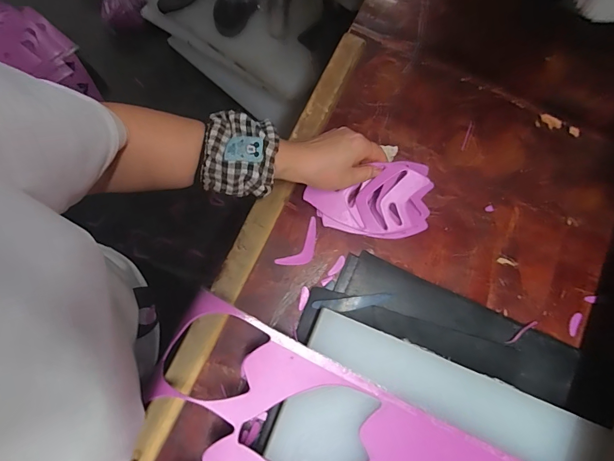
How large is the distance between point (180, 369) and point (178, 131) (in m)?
0.251

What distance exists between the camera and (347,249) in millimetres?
452

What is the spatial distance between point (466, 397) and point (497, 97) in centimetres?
39.1

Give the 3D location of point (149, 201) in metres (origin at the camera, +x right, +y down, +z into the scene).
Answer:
(-0.576, -0.107, 1.331)

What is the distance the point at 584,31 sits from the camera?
51.4 centimetres

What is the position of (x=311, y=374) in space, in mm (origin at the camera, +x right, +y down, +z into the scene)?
(4, 155, 393)

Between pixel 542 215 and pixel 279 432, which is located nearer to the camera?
pixel 279 432

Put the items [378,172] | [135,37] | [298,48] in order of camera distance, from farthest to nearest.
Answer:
[135,37], [298,48], [378,172]

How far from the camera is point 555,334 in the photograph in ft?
1.460

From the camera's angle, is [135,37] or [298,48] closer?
[298,48]

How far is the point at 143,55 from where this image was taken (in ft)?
5.084

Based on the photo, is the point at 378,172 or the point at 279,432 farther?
the point at 378,172

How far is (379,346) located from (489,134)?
1.047ft

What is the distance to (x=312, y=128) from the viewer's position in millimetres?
465

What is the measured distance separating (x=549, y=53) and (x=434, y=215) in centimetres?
29.9

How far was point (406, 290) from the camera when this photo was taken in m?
0.446

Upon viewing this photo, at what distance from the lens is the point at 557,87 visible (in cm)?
51.2

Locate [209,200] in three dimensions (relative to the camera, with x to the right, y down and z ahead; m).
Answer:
(-0.367, -0.112, 1.372)

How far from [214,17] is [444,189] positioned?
1098 mm

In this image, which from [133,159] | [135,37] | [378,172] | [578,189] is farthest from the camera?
[135,37]

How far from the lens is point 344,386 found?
394 millimetres

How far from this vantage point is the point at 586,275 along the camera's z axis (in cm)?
46.6

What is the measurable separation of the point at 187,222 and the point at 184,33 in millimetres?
646
